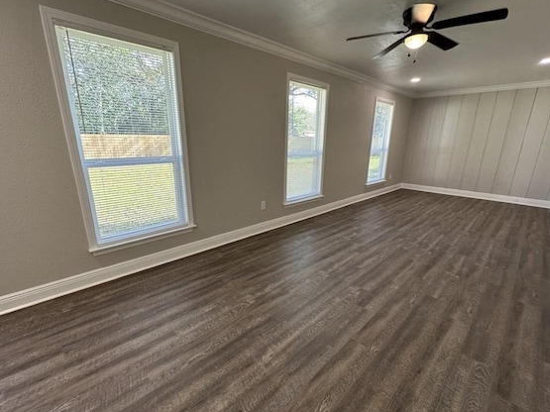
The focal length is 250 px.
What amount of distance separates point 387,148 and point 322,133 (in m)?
2.74

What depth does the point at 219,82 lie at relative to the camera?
274 centimetres

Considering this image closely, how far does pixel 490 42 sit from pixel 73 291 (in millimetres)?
5155

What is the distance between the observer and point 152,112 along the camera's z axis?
2.32 m

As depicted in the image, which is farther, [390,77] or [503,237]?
[390,77]

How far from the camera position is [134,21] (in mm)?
2108

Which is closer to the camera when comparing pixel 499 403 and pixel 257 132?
pixel 499 403

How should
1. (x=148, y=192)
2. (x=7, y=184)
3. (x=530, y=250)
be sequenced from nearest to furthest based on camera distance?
(x=7, y=184) < (x=148, y=192) < (x=530, y=250)

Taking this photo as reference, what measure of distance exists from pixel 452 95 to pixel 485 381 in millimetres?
6571

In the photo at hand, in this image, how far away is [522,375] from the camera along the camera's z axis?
147 cm

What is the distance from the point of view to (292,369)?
58.0 inches

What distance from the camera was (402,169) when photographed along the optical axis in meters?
7.00

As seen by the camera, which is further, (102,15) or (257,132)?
(257,132)

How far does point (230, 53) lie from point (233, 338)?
2.86 metres

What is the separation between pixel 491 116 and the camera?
5.58m

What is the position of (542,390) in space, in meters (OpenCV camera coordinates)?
(1.48, 1.03, 1.38)

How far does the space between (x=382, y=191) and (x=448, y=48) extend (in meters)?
4.21

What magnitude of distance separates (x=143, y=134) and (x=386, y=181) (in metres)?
5.83

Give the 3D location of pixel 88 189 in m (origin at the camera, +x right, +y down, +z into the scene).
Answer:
(-1.62, -0.14, 2.09)

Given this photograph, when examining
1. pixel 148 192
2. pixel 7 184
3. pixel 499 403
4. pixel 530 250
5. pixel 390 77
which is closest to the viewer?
pixel 499 403

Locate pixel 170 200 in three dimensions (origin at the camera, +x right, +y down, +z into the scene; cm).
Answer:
(-114, -6, 264)

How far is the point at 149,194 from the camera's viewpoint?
8.07ft

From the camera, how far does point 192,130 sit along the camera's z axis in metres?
2.61
